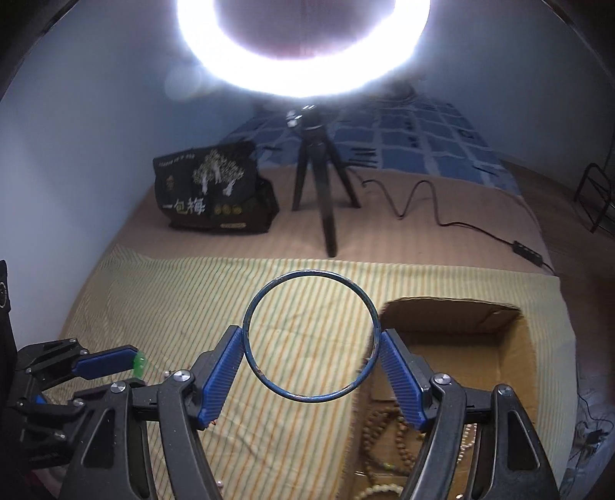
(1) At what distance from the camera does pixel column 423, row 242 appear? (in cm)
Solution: about 32.5 centimeters
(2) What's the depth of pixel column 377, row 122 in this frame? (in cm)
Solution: about 69.8 centimeters
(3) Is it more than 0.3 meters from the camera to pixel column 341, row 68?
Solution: no
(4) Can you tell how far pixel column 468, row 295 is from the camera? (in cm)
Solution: about 25.7 centimeters
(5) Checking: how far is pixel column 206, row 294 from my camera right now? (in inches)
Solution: about 12.4 inches
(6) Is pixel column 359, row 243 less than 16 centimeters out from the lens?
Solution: no
